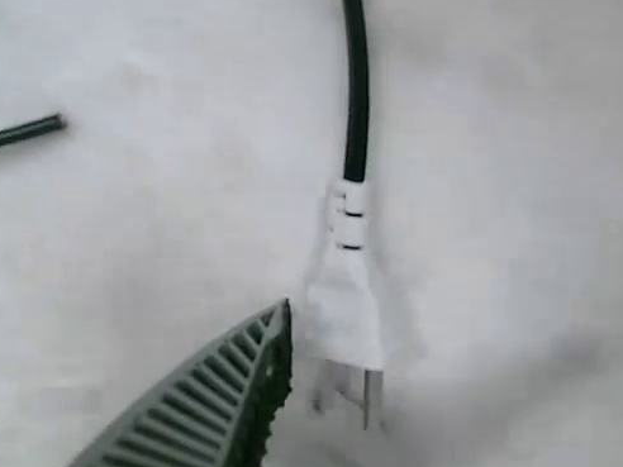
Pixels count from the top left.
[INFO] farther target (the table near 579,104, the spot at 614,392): The spot at 614,392
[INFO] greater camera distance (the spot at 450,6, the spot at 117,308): The spot at 117,308
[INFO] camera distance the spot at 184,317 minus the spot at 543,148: 22 millimeters
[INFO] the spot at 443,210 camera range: 128 millimeters
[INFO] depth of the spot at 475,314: 141 millimeters
